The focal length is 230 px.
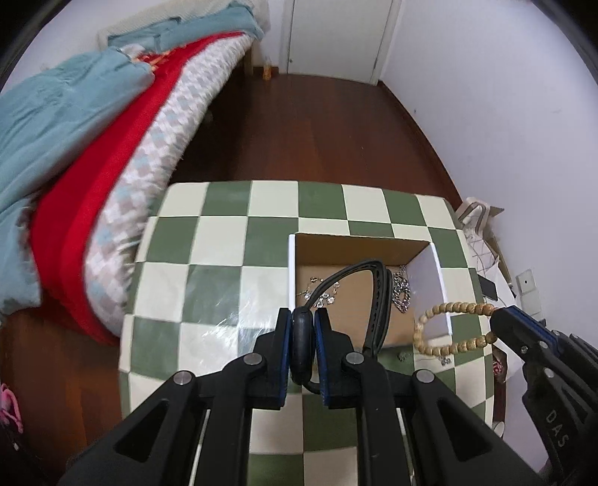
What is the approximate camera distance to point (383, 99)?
1591mm

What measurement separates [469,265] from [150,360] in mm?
534

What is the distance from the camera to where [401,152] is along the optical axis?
121.2 cm

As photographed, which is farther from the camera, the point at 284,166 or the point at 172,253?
the point at 284,166

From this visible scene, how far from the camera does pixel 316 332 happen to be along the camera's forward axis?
10.0 centimetres

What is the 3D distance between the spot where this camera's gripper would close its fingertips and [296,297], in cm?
15.8

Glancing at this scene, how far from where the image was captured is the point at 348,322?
0.919 ft

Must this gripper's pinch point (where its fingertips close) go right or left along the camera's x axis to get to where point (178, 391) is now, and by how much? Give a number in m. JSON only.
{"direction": "left", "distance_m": 0.037}

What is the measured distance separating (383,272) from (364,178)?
102.5 cm

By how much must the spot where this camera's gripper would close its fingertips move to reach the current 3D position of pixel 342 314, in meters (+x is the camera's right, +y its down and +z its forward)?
(0.053, 0.042, 0.153)

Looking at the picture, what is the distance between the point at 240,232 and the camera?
323mm

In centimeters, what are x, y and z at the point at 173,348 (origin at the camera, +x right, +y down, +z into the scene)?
(-16.0, 11.9, 23.8)

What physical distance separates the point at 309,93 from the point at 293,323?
6.078ft

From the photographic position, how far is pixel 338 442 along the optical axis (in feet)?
0.68

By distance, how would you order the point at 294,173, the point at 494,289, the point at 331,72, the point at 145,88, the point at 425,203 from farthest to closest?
the point at 331,72 > the point at 294,173 > the point at 494,289 > the point at 145,88 > the point at 425,203

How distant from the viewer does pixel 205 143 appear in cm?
106.0

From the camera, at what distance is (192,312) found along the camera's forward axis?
0.864 ft

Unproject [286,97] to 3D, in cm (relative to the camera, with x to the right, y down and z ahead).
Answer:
(-10.6, -113.7, 138.2)

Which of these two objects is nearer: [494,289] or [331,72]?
[494,289]

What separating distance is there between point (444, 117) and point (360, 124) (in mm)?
563

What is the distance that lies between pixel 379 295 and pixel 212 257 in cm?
24.0

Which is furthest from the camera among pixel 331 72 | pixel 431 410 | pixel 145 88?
pixel 331 72

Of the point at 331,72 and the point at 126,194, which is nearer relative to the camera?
the point at 126,194

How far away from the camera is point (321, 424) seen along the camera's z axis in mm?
218

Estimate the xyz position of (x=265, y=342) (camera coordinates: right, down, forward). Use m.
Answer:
(-0.015, 0.036, 0.089)

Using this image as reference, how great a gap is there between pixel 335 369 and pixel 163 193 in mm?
399

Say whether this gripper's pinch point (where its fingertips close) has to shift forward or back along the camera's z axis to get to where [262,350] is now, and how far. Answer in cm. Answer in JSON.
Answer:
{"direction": "back", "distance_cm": 4.8}
